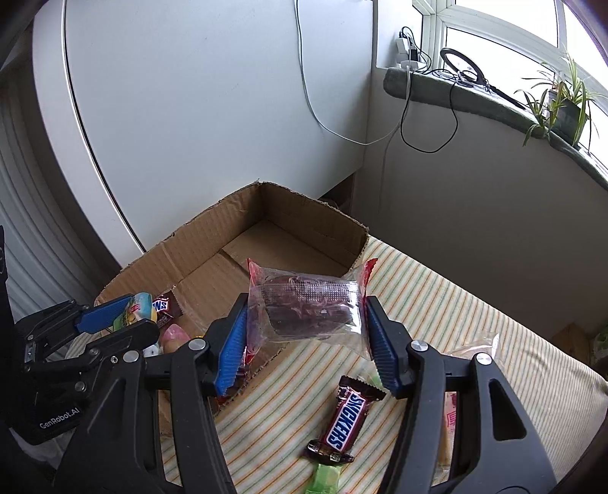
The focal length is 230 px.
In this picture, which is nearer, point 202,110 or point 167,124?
point 167,124

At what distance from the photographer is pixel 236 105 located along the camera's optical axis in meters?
0.28

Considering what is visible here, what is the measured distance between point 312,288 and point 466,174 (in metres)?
0.56

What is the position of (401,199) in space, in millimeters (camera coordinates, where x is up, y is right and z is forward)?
(118, 279, 632)

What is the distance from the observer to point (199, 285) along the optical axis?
0.25 m

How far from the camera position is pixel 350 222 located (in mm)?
229

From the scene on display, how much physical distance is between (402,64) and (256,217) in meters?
0.56

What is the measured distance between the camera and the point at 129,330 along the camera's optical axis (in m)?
0.10

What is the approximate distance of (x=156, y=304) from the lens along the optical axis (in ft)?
0.66

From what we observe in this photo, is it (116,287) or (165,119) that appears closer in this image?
(116,287)

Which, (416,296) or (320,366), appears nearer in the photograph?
(320,366)

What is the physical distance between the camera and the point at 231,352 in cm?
7.7

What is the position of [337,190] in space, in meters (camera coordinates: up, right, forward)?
(0.158, 0.101, 0.731)

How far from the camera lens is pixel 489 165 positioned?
403 mm

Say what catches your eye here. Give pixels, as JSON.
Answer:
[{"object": "clear dark-cake packet", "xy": [308, 304]}]

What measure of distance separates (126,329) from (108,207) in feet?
0.59

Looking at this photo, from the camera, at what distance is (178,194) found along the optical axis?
0.911 ft

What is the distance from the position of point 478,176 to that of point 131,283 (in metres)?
0.68
